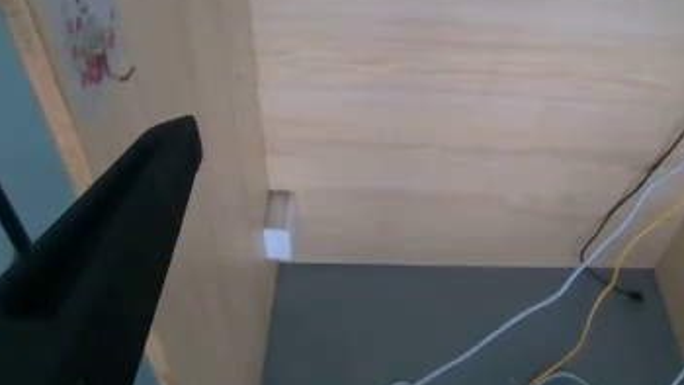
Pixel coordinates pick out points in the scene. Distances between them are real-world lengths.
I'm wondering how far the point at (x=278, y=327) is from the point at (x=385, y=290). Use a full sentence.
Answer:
distance from the point at (x=385, y=290) to the point at (x=278, y=327) is roughly 21.3 centimeters
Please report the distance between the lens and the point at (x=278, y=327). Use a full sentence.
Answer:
The distance between the lens and the point at (x=278, y=327) is 123.5 centimeters.
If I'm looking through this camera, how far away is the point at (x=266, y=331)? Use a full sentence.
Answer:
From the viewpoint of this photo, the point at (x=266, y=331) is 118.9 centimeters away.
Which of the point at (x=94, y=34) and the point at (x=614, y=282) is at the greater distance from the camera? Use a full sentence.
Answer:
Checking the point at (x=94, y=34) against the point at (x=614, y=282), the farther from the camera turns out to be the point at (x=614, y=282).
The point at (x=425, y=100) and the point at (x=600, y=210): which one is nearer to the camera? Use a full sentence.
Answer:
Between the point at (x=425, y=100) and the point at (x=600, y=210), the one more in the foreground is the point at (x=425, y=100).
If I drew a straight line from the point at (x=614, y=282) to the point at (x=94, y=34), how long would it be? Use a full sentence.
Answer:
The point at (x=614, y=282) and the point at (x=94, y=34) sit about 120.9 centimeters from each other.
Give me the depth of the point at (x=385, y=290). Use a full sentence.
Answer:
Relative to the camera, the point at (x=385, y=290) sits at a depth of 128.0 centimeters.
